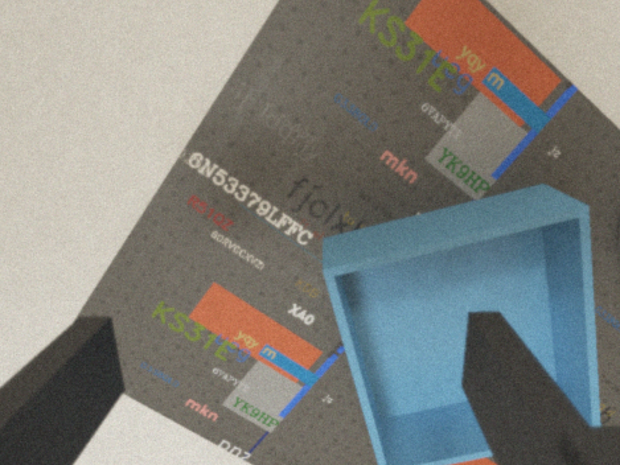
Input: Distance of the surface at (17, 336) from the lens? Answer in centimetres. Roughly is fine.
Output: 23 centimeters
Input: Distance of the tray seen at (435, 304) from the lens? Answer in centimetres. Roughly is fine.
Output: 22 centimeters
Input: Say how far the tray seen at (435, 304) is from the surface at (17, 336). Answer in centimetres. Roughly is fine.
Output: 20 centimeters
Input: What distance separates the surface at (279, 395) from the camera? Answer in centimetres. Roughly is fine.
Output: 24 centimeters
Input: Looking at this photo, what's the depth of the surface at (95, 23)? Answer in centimetres. Roughly is fine.
Output: 19 centimeters
Input: Report the depth value at the surface at (7, 371). Answer in centimetres. Roughly is fine.
Output: 24 centimeters
Input: Say the depth of the surface at (386, 214). Answer in centimetres. Roughly is fine.
Output: 21 centimeters
Input: i need the depth for the surface at (596, 255)
Answer in centimetres. Roughly is fine.
Output: 21 centimeters
